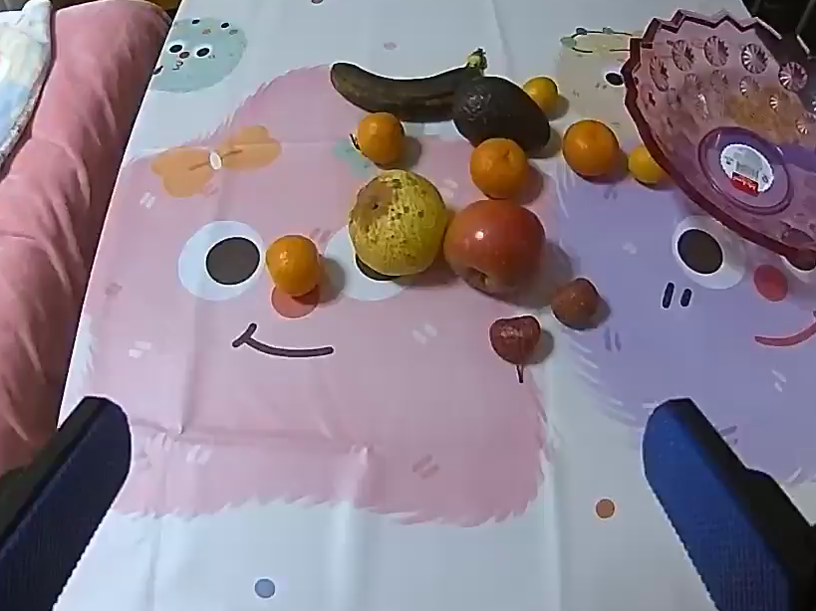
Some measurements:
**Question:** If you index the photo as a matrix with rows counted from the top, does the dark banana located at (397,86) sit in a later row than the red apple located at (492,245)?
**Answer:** No.

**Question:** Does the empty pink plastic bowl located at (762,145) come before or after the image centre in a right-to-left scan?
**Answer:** Before.

